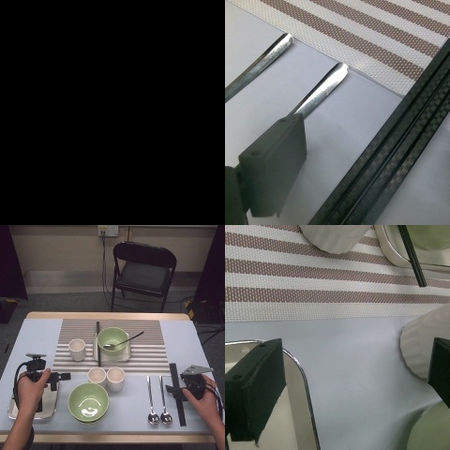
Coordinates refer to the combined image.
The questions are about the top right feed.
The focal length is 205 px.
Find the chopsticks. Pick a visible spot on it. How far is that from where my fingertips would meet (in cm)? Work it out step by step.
Where the fingertips would meet: at (379, 123), depth ~ 11.2 cm
Chopsticks: at (409, 127), depth ~ 10.4 cm
Ahead = object depth - fingertip depth = 10.4 - 11.2 = -0.8 cm
Right of the fingertips ~ 1.5 cm
Down from the fingertips ~ 0.1 cm
Straight-line distance = sqrt(ahead**2 + right**2 + down**2) = sqrt((-0.8)**2 + 1.5**2 + 0.1**2) = 1.7 cm
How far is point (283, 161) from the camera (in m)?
0.068
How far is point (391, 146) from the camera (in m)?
0.099
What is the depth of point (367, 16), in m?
0.151
